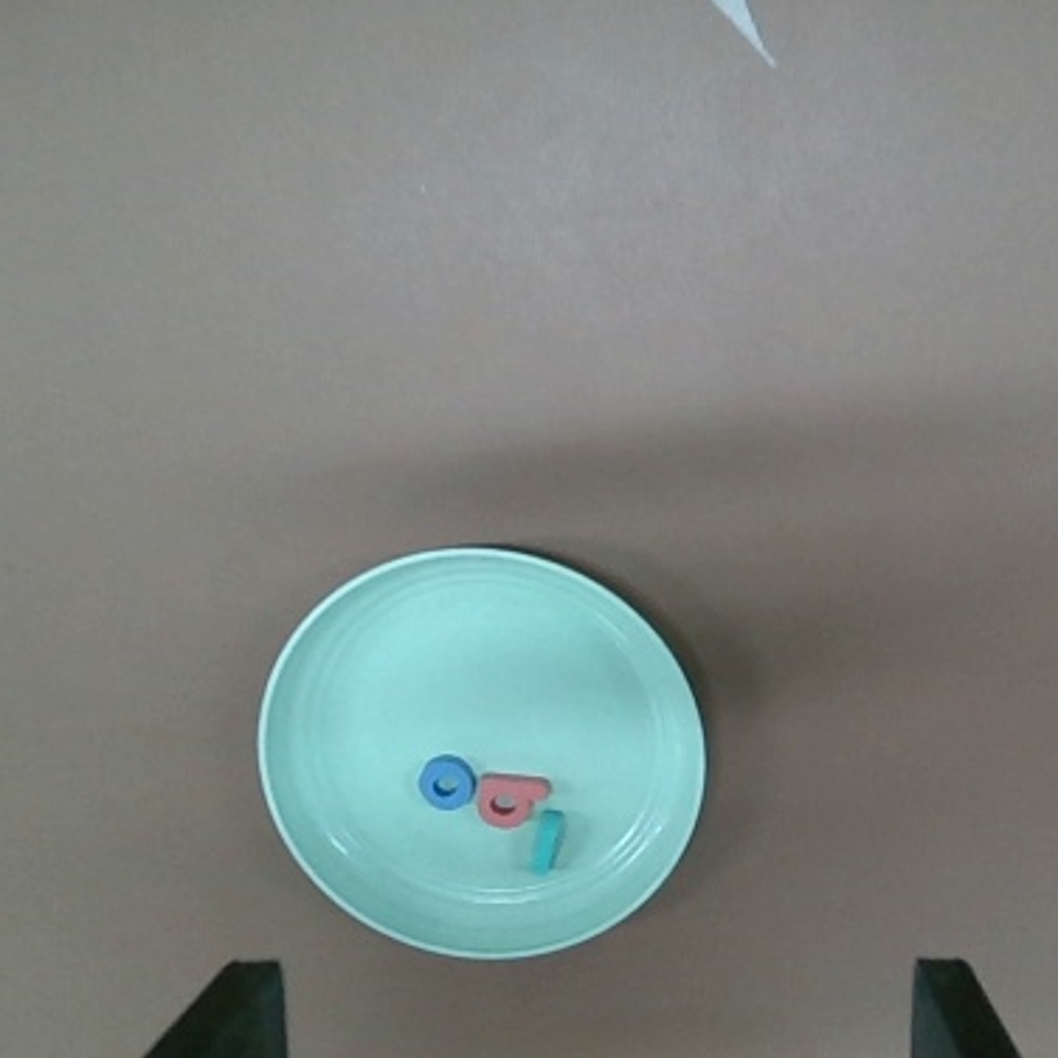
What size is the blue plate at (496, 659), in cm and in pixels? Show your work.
True size ≈ 19.9 cm
Opposite edges: (260, 754), (704, 754)
Size in the image = 704 - 260 = 444 px
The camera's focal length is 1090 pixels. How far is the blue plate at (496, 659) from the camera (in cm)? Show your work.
Distance from the camera = focal length × true size / size in the image = 1090 × 19.9 / 444 = 48.9 cm
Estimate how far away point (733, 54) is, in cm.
43.3
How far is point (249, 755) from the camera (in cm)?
51.2
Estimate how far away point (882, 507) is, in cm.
48.0
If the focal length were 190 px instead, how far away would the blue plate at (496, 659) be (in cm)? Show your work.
Distance from the camera = focal length × true size / size in the image = 190 × 19.9 / 444 = 8.5 cm
